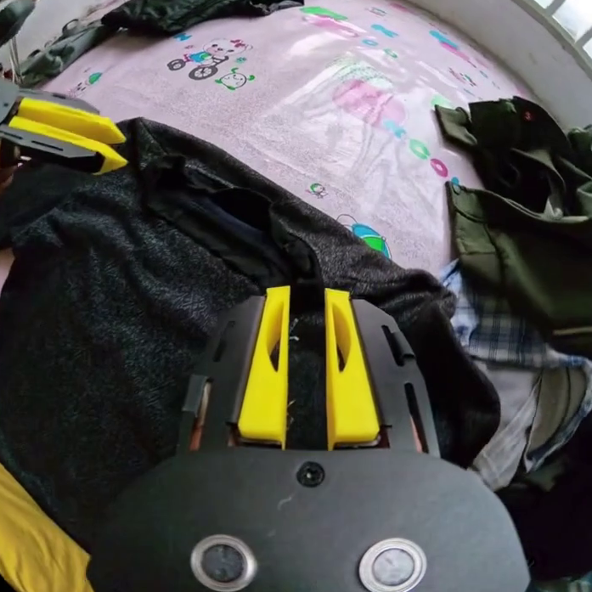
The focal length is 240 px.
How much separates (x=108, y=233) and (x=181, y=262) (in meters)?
0.114

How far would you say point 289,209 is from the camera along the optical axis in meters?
0.276

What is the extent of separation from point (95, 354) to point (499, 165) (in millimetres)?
730

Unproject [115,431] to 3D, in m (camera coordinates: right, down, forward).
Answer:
(-0.219, 0.164, 0.213)

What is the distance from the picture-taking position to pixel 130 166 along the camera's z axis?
25.9cm

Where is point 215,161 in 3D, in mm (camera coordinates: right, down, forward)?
(-106, -172, 271)

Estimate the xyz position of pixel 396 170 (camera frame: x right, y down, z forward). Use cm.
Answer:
(15.9, -20.0, 33.0)

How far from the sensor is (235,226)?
0.871 feet

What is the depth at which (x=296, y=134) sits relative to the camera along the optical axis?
0.313 meters

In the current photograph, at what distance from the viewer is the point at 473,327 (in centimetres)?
27.7

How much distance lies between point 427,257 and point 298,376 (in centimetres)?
24.4

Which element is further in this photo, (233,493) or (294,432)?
(294,432)

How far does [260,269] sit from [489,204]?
0.391 m

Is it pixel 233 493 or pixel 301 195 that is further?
pixel 301 195

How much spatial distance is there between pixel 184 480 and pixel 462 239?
0.409m

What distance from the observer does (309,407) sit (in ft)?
0.823

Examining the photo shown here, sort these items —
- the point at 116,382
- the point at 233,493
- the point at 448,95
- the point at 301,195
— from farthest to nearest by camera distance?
the point at 448,95
the point at 301,195
the point at 116,382
the point at 233,493

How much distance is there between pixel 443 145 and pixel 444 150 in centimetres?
1.5

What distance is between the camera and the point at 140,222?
0.823 ft

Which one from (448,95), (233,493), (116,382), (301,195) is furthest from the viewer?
(448,95)

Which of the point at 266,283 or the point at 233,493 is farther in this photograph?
the point at 266,283

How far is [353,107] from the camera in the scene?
0.341 meters

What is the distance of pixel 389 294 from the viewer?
0.266 m
